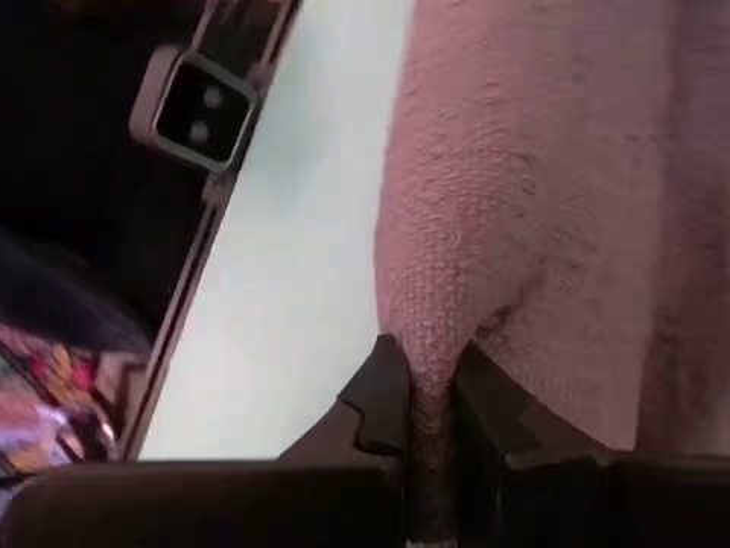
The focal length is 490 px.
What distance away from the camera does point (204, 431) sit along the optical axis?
0.248 meters

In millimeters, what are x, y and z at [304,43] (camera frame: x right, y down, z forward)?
(-33, -127, 270)

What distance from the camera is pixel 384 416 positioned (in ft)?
0.226

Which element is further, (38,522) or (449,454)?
(449,454)

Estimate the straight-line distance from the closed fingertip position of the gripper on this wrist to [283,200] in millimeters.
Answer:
163

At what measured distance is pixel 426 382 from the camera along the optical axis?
0.089 meters

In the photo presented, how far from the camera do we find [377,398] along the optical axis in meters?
0.074

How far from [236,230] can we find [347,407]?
0.685 ft

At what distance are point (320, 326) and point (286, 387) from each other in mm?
32

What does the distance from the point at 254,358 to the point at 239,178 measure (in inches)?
3.93

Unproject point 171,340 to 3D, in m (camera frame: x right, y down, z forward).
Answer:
(-0.109, 0.037, 0.276)

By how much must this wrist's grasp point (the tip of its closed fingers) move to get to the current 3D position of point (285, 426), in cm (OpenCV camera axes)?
(-4.7, 5.0, 11.3)

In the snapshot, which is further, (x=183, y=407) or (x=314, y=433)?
(x=183, y=407)

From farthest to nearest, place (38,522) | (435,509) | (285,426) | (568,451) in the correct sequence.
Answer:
(285,426), (435,509), (568,451), (38,522)

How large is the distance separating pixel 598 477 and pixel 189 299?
0.259m

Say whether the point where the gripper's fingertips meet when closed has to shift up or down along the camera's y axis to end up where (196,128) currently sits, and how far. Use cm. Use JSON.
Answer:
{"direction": "up", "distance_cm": 9.2}

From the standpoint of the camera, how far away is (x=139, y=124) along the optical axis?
0.239m

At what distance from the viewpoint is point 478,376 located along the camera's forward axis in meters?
0.084

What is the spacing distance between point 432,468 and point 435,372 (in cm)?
1.6

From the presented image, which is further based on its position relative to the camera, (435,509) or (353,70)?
(353,70)

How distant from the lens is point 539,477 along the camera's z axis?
0.182ft

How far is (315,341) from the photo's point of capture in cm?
22.4

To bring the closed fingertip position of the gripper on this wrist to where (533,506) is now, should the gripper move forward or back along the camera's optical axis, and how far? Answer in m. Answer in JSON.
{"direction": "back", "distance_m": 0.054}

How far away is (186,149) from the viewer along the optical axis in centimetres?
24.6

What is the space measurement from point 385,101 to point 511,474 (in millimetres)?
203

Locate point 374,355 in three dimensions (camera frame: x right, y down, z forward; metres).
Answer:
(0.002, 0.015, 0.093)

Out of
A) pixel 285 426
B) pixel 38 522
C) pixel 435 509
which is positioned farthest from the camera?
pixel 285 426
